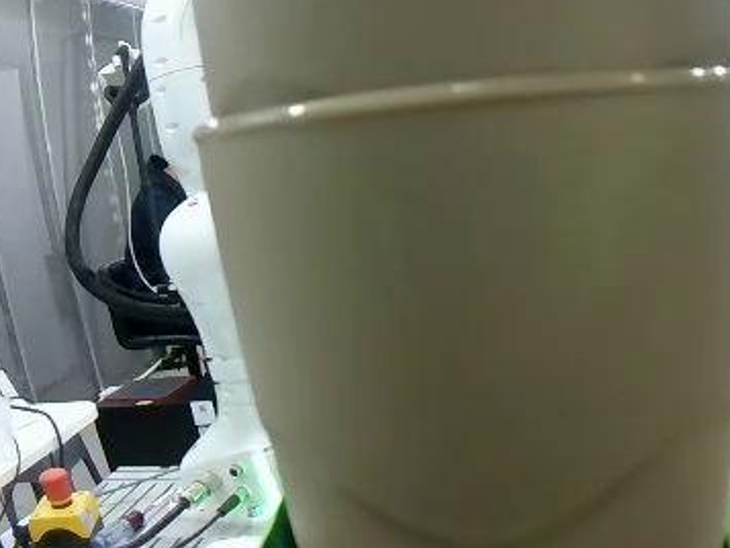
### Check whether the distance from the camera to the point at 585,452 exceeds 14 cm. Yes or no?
no

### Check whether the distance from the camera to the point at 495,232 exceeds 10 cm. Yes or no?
no

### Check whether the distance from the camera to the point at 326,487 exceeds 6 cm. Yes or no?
yes

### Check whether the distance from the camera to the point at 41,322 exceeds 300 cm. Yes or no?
yes

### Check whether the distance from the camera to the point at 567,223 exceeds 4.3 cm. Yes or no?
yes

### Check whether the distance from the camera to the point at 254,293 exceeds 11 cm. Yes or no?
no

